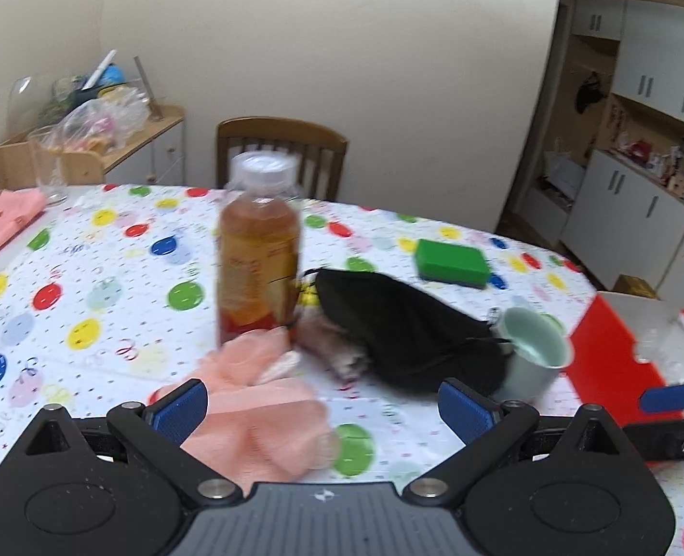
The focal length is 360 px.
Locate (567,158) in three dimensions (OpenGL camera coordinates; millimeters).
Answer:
(1840, 985, -2411)

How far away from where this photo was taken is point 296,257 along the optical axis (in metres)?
0.259

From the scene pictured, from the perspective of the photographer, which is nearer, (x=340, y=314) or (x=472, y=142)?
(x=340, y=314)

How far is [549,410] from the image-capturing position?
31.6 centimetres

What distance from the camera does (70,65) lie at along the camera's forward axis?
693mm

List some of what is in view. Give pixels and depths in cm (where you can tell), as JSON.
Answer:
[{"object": "pink mesh sponge", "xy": [260, 409]}, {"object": "green sponge", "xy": [452, 262], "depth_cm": 47.4}, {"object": "wooden chair", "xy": [283, 129], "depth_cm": 108.4}, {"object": "amber drink bottle", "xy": [257, 250], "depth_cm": 23.4}, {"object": "pale green mug", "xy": [534, 355]}, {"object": "black cloth pouch", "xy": [404, 331], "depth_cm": 32.1}]

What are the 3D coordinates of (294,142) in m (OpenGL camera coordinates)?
(-0.150, 0.441, -1.106)

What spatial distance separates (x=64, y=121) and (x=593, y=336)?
100.9 cm

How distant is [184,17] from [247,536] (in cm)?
127.6

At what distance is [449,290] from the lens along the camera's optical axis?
1.534 feet

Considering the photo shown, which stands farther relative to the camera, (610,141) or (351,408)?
(610,141)

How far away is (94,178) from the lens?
56.3cm

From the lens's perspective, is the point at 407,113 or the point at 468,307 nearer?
the point at 468,307

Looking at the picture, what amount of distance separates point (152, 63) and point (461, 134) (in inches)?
42.91

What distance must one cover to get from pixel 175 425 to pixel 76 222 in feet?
1.718

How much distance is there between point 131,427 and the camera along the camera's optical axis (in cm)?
7.0

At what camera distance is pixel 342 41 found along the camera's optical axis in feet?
3.177

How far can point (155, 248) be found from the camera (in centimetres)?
42.7
